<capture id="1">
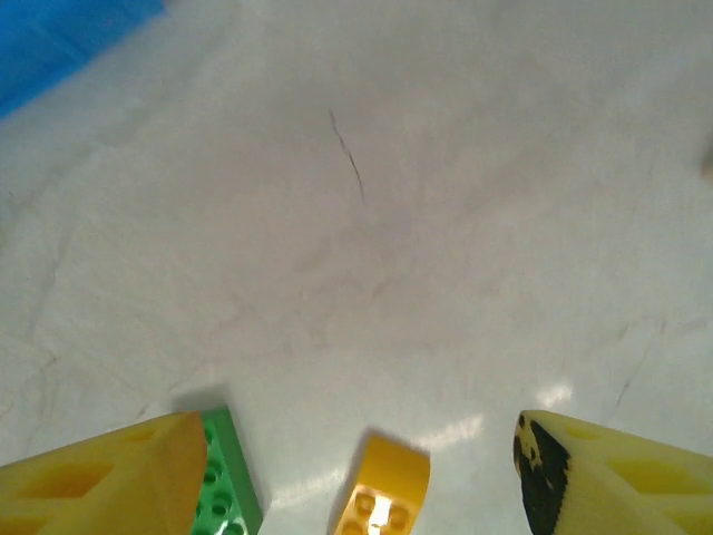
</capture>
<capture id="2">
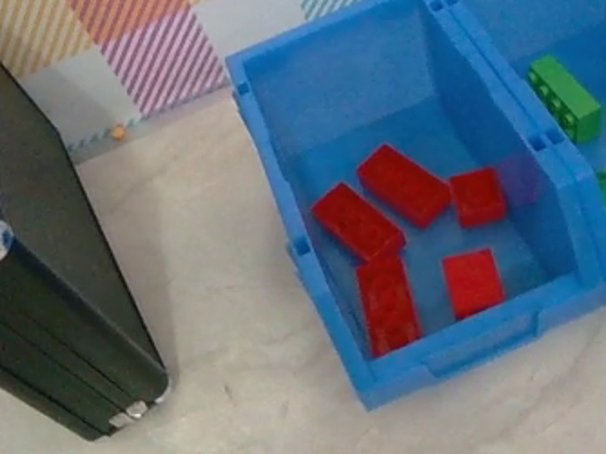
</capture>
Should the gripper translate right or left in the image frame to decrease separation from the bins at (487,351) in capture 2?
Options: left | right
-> right
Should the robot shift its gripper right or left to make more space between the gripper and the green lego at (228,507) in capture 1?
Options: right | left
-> right
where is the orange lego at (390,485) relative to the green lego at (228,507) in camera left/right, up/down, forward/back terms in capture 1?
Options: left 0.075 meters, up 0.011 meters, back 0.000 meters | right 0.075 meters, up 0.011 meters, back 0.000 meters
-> right 0.075 meters, up 0.011 meters, back 0.000 meters
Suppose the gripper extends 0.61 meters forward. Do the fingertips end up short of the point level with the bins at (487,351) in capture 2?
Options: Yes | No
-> No
